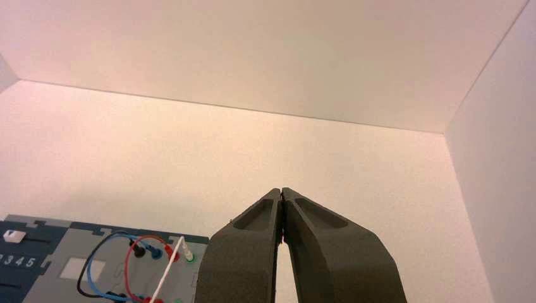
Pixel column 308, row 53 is 15.3 cm above the tabletop.
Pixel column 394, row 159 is 0.0 cm above the tabletop.
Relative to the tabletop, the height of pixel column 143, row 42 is 14.2 cm.
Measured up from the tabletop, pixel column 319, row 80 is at 9.6 cm.
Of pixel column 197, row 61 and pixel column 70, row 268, pixel column 197, row 61 is higher.
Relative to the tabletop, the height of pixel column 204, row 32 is 17.6 cm.
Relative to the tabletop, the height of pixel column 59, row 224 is 8.6 cm.
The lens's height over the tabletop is 43.0 cm.
